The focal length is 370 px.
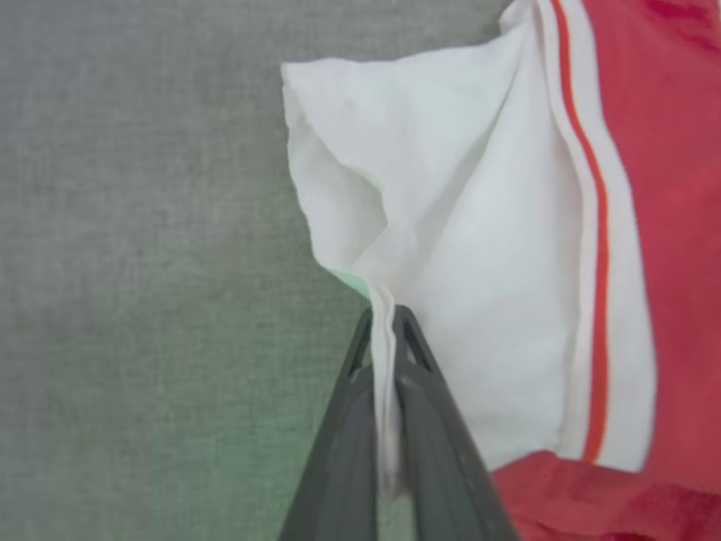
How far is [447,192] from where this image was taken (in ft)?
0.41

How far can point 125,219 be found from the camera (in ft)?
0.43

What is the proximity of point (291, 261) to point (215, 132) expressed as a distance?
0.06m

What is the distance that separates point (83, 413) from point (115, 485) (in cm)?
2.5

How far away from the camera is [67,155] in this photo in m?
0.13

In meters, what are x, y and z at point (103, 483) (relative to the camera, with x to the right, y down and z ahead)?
(-0.083, 0.069, 0.123)

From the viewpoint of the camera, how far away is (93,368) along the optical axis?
4.95 inches

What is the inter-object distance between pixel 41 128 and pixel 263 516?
15.7 cm

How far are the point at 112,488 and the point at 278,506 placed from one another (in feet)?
0.18

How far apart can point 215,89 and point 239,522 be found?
0.15 m

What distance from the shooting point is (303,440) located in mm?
124

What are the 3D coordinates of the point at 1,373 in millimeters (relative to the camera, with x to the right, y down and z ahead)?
(-118, 34, 126)

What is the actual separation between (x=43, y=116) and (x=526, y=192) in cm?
17.8

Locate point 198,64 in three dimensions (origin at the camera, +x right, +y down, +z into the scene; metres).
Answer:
(-0.061, -0.078, 0.140)

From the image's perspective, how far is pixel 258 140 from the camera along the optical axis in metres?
0.14

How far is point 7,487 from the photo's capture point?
12.3 cm

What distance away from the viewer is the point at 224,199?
132mm

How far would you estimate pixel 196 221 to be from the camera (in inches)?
5.17
